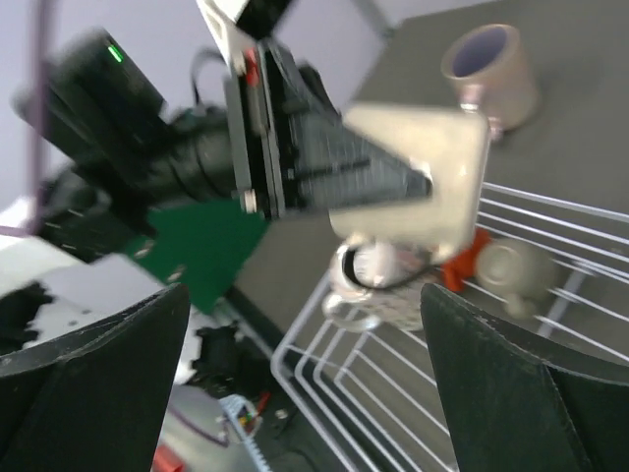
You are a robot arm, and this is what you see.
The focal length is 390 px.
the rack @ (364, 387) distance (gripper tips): 16 in
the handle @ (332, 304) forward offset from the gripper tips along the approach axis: 6 in
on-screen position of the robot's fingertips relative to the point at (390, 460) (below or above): above
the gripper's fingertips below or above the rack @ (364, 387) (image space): above
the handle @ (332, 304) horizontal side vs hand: right
